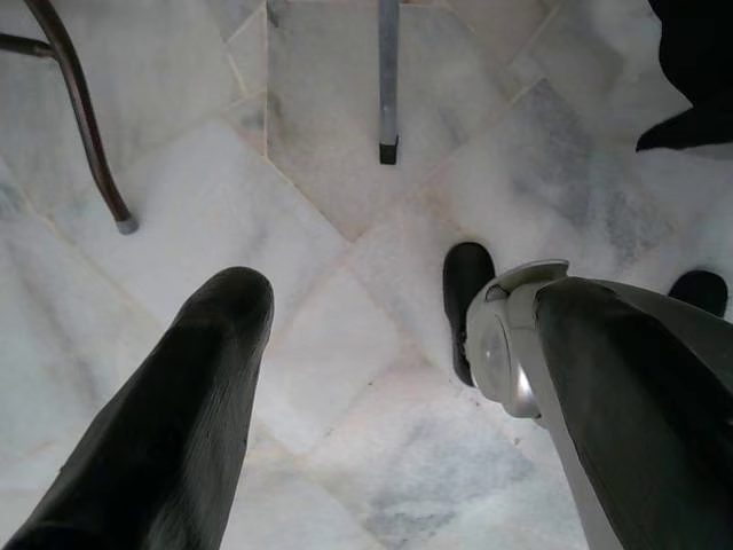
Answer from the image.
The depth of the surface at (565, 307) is 4 inches.
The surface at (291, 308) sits 26 inches from the camera.
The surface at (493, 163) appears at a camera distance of 24 inches.
